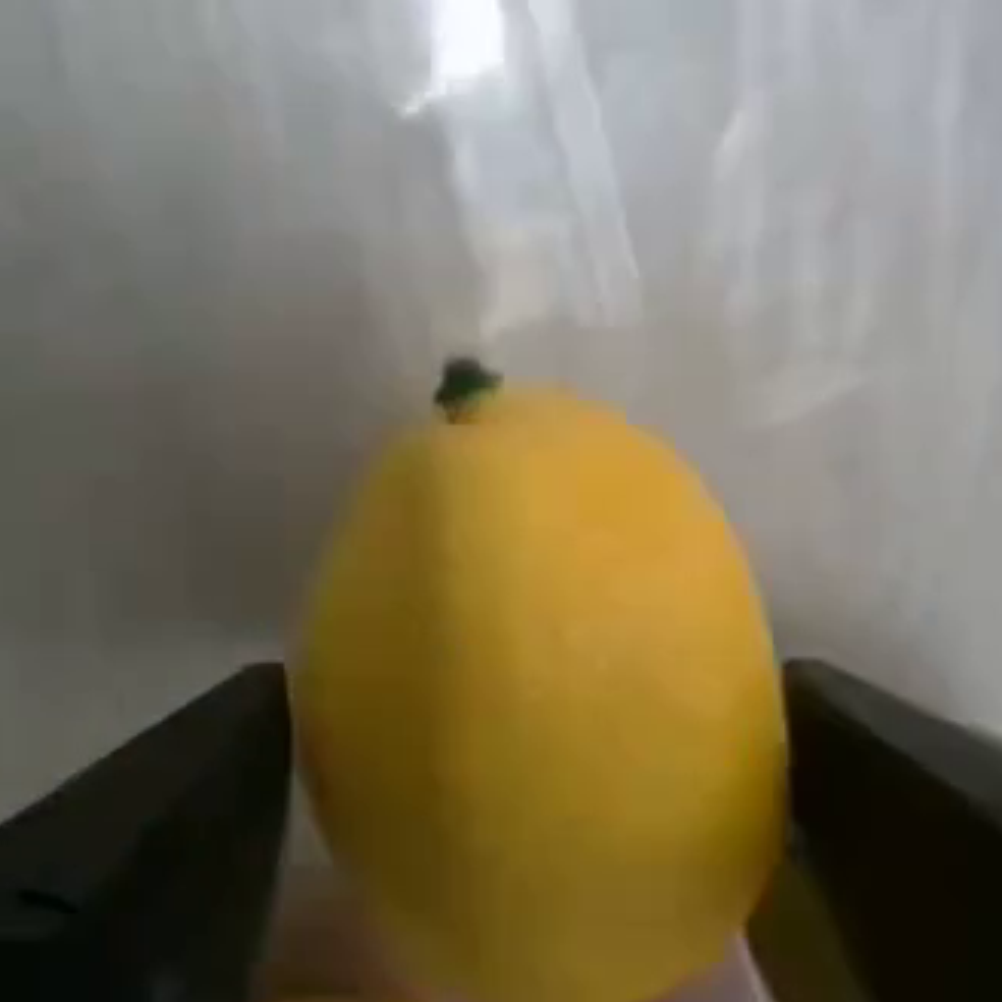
Teleop here, how wide is the yellow lemon @ x=536, y=698 so I can set the jaws?
a) 1 centimeter
b) 2 centimeters
c) 5 centimeters
-> c) 5 centimeters
How far off is the yellow lemon @ x=536, y=698 from whoever took this picture?
a) 39 centimeters
b) 84 centimeters
c) 18 centimeters
d) 9 centimeters
-> d) 9 centimeters
